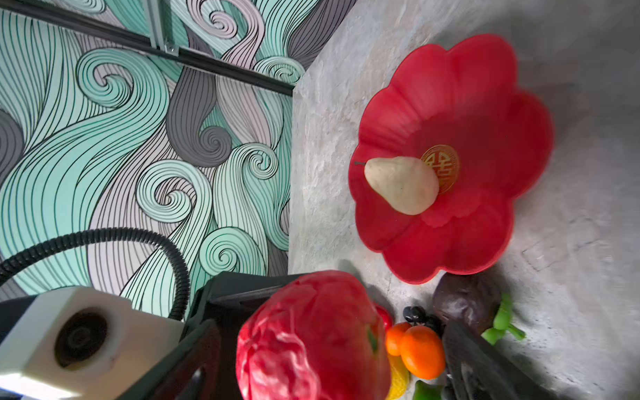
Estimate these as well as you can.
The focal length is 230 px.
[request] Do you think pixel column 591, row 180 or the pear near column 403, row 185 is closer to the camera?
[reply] Pixel column 591, row 180.
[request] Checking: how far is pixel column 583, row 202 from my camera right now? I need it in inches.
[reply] Around 6.9 inches.
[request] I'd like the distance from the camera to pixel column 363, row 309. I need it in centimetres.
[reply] Around 10.5 centimetres.
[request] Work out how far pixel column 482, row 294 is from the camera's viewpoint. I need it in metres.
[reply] Around 0.199 metres.
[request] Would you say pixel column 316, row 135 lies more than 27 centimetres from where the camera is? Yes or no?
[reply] Yes.
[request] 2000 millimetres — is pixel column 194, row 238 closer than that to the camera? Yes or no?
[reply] Yes.
